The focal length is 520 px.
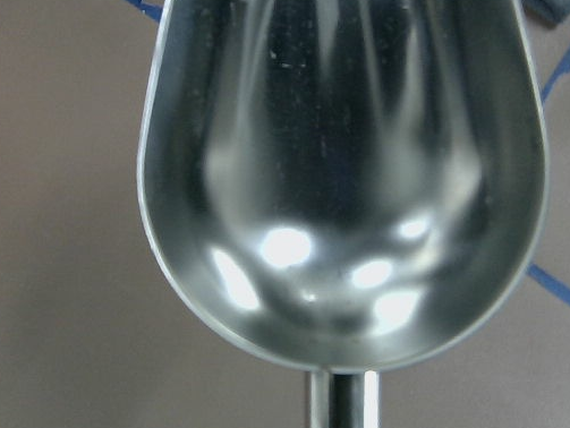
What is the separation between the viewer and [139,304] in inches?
13.32

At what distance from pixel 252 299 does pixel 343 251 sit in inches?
1.17

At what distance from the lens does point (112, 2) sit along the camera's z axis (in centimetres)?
34.6

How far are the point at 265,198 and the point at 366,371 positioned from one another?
56 mm

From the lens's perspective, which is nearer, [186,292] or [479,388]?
[186,292]

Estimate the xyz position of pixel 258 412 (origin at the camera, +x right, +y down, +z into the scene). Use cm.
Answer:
(-1.7, 12.7, 34.1)

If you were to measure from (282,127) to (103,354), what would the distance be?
0.243m

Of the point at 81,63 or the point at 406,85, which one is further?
the point at 81,63

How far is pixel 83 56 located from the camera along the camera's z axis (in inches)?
13.49

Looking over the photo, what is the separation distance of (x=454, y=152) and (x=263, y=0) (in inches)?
2.86

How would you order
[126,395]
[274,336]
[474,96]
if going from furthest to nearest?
[126,395]
[474,96]
[274,336]

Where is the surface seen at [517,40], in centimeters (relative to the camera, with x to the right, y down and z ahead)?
(7.1, -5.3, 15.6)

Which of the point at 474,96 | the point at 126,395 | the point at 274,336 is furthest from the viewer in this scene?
the point at 126,395

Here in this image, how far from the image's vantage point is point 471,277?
0.145 metres

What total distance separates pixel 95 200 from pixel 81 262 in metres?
0.040

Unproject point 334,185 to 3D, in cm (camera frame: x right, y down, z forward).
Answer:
(1.5, -0.8, 15.3)

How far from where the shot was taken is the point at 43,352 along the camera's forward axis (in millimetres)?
333

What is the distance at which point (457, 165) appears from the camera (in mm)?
155

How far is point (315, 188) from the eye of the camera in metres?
0.153

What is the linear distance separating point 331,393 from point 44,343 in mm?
270

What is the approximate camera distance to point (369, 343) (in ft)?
0.438

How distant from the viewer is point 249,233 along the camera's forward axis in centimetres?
15.1

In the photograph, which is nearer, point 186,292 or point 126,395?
point 186,292
